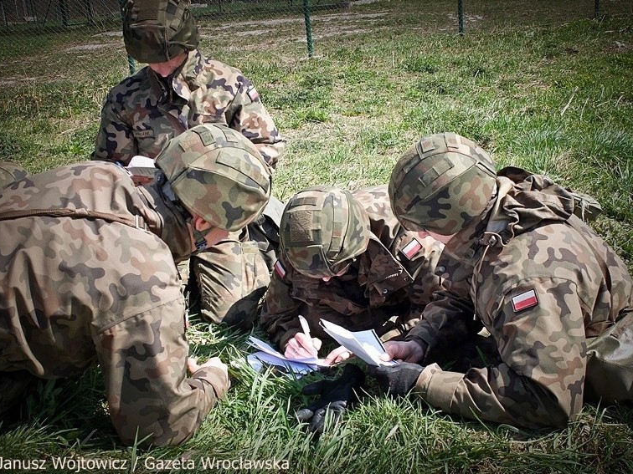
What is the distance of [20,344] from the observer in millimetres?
2692

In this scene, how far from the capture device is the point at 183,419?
9.79ft

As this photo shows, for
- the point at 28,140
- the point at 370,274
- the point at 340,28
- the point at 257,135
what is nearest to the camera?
the point at 370,274

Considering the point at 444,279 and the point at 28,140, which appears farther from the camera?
the point at 28,140

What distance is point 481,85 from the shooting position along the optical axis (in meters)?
8.89

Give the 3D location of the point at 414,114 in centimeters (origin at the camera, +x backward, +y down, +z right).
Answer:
(-779, -150, 120)

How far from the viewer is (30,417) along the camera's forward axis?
3164 mm

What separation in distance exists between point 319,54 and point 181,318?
9681 mm

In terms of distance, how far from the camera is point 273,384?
3.53 meters

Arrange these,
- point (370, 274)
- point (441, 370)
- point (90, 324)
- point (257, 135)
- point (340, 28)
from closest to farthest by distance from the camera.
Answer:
point (90, 324) → point (441, 370) → point (370, 274) → point (257, 135) → point (340, 28)

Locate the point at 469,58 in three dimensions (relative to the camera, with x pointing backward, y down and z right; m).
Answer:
(-10.37, -2.93, 2.49)

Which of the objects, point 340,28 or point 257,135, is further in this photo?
point 340,28

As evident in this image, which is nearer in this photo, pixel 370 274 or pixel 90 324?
pixel 90 324

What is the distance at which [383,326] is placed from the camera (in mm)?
4095

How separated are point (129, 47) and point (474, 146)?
2862mm

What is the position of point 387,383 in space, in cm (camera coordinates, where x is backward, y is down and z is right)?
(-321, 74, 36)

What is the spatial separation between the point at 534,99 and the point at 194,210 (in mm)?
6188

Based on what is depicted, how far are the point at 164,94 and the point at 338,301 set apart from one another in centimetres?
223

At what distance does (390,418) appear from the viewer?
10.2 ft

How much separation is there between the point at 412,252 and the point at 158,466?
6.21ft

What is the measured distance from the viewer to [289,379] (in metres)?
3.55

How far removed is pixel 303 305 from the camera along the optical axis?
4083mm

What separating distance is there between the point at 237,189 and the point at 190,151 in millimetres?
284
